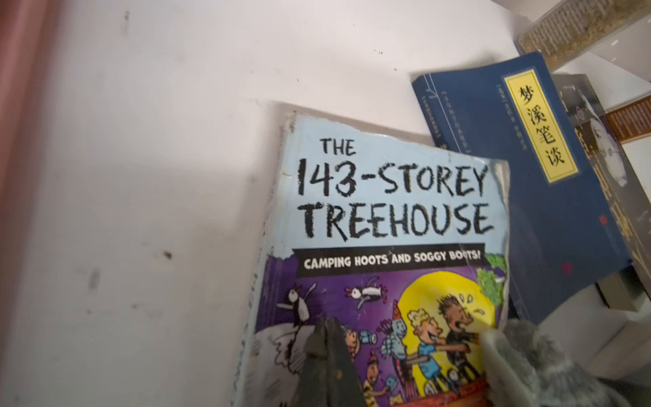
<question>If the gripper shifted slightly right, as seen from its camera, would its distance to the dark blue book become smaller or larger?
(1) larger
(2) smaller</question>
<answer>2</answer>
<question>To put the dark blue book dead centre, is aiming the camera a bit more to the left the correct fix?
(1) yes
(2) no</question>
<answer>2</answer>
